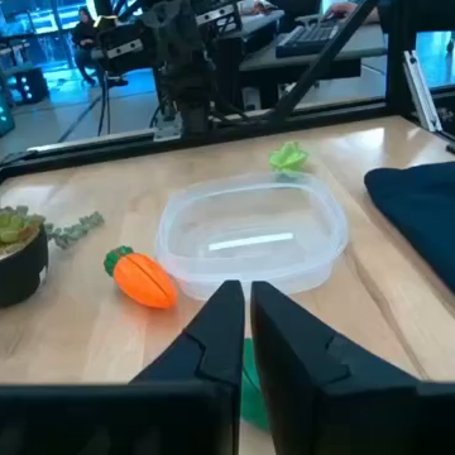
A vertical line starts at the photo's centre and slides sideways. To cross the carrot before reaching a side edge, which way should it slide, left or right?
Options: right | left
left
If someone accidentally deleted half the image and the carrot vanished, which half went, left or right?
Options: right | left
left
